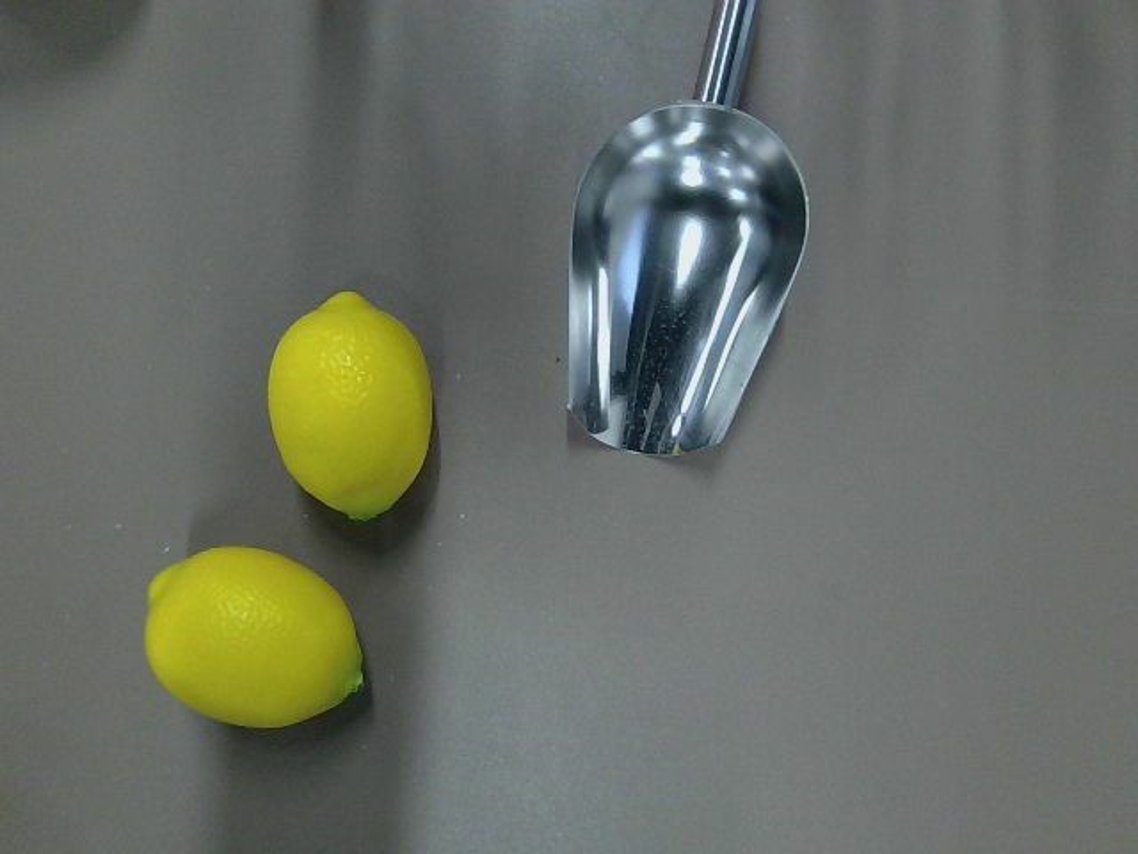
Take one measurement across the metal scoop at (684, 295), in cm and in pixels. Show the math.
Actual size ≈ 16.1 cm
Opposite edges: (675, 453), (699, 70)
Apparent size = √((699 − 675)² + (453 − 70)²) = 384 px
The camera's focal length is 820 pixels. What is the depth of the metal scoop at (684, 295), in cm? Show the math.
Distance from the camera = focal length × actual size ÷ apparent size = 820 × 16.1 ÷ 384 = 34.4 cm
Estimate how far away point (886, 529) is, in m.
0.378
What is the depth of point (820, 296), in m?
0.379
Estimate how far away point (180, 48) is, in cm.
37.8
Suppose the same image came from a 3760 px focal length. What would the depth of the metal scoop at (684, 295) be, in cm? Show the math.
Distance from the camera = focal length × actual size ÷ apparent size = 3760 × 16.1 ÷ 384 = 157.6 cm
